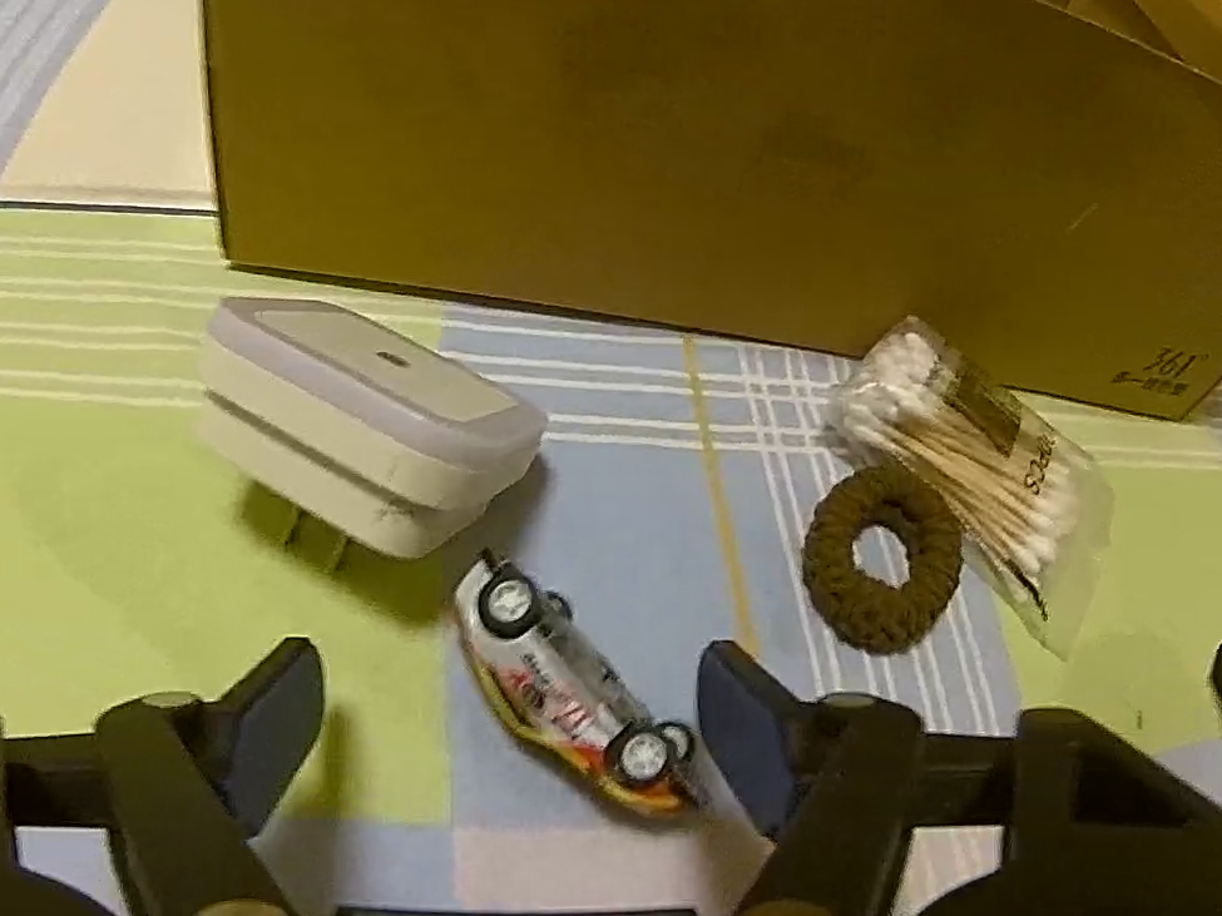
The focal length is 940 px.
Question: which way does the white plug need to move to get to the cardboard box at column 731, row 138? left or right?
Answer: right

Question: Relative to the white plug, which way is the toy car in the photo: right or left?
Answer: right

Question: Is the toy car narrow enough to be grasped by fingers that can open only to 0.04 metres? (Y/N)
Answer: Y

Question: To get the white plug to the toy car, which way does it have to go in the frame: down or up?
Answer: down

